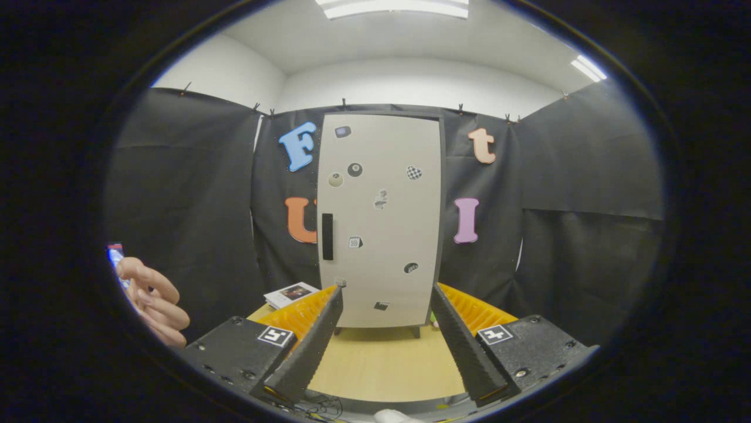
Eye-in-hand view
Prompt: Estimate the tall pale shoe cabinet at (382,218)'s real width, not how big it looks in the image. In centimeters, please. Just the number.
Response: 37.2

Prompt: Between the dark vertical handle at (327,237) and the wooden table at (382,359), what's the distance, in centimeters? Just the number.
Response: 53.7

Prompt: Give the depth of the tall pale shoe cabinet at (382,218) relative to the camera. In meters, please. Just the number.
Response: 0.560

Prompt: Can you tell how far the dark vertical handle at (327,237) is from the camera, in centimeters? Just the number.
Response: 56.0

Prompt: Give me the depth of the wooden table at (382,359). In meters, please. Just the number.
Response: 0.508

